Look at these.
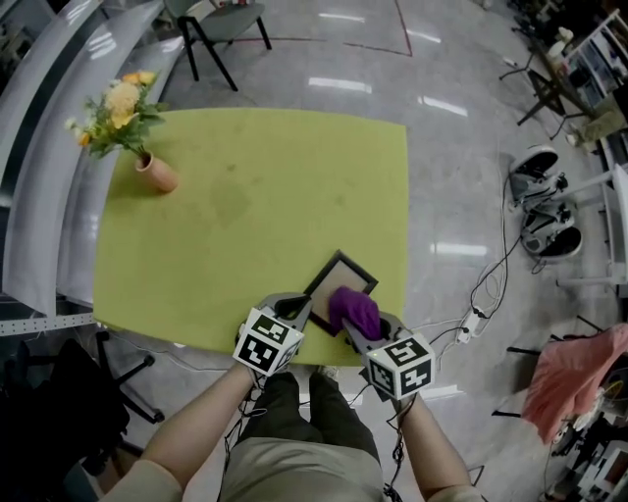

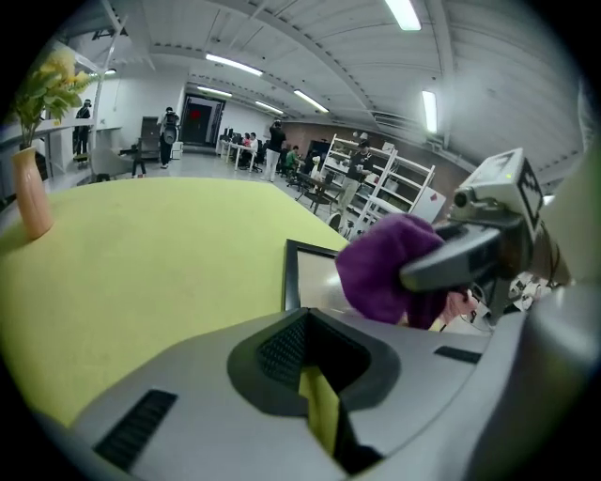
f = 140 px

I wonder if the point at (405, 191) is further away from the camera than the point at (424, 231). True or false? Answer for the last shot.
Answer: True.
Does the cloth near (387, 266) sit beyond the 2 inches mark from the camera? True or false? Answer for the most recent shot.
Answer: True.
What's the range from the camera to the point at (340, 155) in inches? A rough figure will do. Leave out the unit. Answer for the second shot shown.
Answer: 155
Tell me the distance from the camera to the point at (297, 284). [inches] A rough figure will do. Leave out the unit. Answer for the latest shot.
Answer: 6
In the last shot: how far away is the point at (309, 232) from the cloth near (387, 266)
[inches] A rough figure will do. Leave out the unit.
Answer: 7
